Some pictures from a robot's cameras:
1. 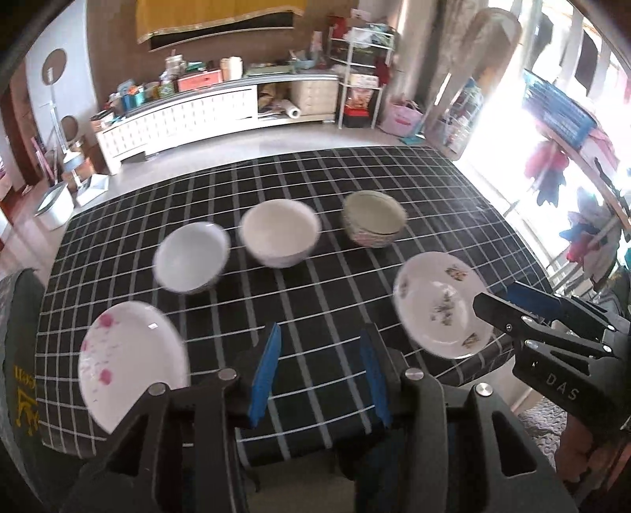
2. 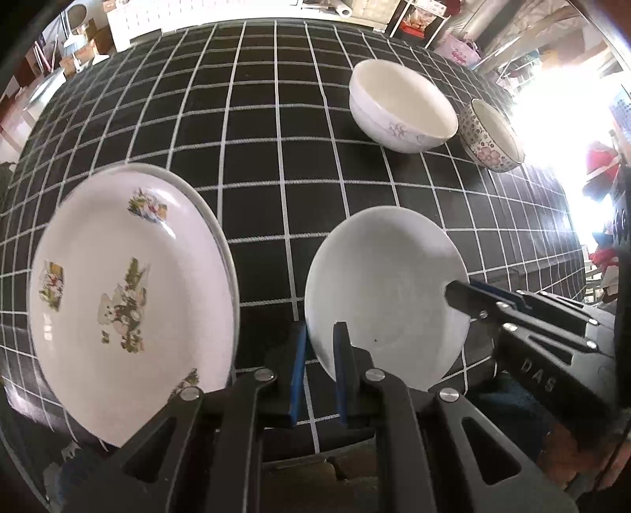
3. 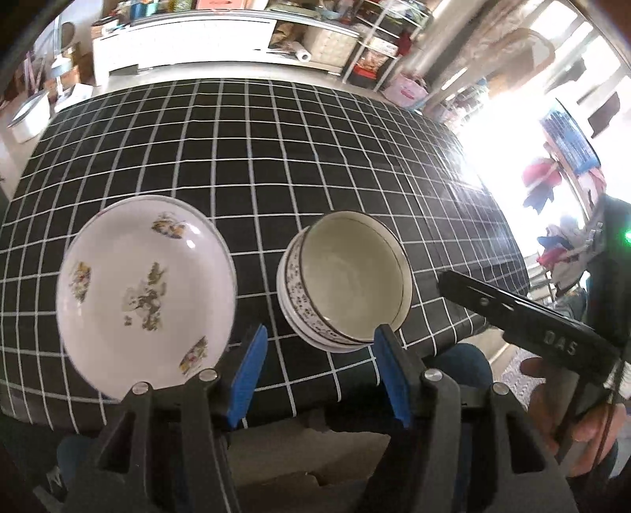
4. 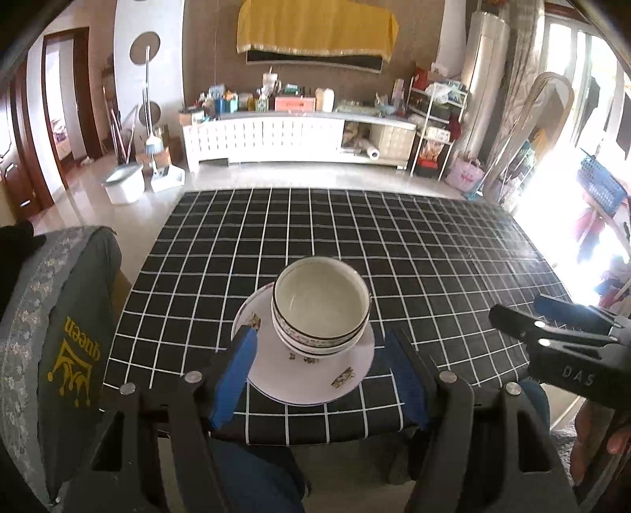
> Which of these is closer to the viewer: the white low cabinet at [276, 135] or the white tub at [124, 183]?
The white tub.
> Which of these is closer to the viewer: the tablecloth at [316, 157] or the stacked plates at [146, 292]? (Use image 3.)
The stacked plates.
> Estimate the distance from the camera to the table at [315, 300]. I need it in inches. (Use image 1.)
13.5 inches.
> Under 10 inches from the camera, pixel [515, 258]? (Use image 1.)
No.
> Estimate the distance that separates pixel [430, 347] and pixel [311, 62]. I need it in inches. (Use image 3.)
74.3 inches.
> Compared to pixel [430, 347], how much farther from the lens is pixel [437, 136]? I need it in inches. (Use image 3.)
10.2 inches.
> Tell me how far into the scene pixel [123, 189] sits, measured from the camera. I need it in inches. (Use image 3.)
7.6 inches.
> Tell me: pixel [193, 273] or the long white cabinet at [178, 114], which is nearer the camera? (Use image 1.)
Pixel [193, 273].
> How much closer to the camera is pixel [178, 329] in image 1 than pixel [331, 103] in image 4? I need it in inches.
44.7 inches.
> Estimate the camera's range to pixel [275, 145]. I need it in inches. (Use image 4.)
62.0 inches.
